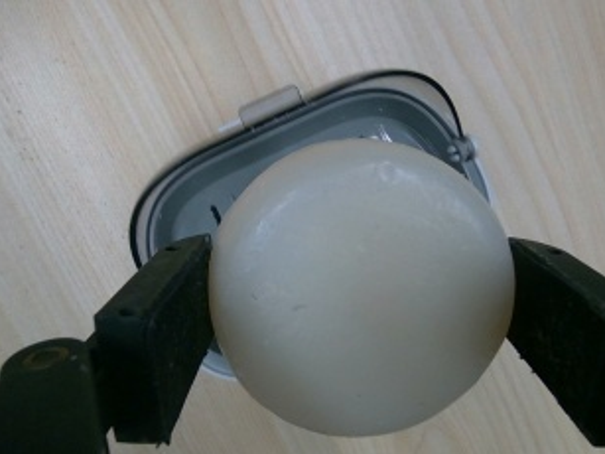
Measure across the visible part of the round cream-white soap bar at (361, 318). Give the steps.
Physical size ~ 5.6 cm
Opposite edges: (361, 141), (361, 435)
Size in the image = 435 - 141 = 294 px
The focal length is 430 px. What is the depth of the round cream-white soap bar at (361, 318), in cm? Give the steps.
Depth = focal length * physical size / size in the image = 430 * 5.6 / 294 = 8.2 cm
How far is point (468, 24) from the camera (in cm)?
20.5
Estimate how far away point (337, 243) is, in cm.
7.7
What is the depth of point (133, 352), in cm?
6.4
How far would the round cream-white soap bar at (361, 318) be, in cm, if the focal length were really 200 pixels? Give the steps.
Depth = focal length * physical size / size in the image = 200 * 5.6 / 294 = 3.8 cm
